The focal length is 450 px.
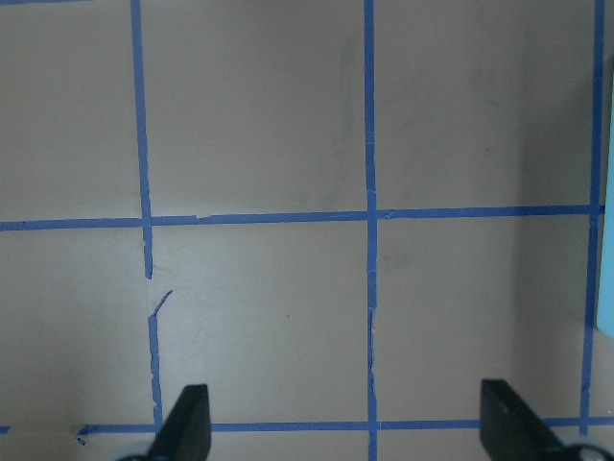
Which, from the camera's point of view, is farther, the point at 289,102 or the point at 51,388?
the point at 51,388

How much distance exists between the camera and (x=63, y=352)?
0.509 meters

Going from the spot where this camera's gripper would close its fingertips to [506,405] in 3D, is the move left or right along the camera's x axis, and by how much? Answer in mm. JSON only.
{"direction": "right", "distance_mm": 44}

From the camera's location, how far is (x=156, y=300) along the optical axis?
1.637 ft

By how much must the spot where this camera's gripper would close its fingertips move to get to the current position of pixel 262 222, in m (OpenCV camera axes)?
(-0.063, -0.067, 0.326)

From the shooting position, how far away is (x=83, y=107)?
18.80 inches

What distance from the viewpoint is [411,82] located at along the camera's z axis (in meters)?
0.466

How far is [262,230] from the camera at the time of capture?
0.487 m

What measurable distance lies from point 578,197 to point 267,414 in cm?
41.8

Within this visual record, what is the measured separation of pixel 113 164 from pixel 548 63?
0.471 meters

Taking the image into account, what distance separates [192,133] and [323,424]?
0.355m

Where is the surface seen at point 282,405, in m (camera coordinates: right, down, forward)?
(-0.030, 0.200, 0.509)

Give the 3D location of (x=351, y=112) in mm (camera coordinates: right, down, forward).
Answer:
(45, -124, 471)

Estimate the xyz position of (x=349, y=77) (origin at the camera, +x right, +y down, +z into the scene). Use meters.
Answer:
(0.043, -0.160, 0.467)

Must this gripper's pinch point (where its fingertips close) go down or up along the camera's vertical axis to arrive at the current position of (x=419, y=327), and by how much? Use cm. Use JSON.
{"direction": "down", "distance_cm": 5.0}

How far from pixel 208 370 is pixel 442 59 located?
0.423m

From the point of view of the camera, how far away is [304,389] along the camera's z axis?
506mm

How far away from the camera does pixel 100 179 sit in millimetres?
486

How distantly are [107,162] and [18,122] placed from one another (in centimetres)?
10.6

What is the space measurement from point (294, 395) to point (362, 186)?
247 millimetres

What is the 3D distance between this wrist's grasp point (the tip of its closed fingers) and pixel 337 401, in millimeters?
373

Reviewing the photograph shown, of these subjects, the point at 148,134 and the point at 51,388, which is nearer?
the point at 148,134

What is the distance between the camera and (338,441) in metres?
0.512

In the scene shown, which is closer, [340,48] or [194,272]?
[340,48]

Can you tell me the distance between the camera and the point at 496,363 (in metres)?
0.497
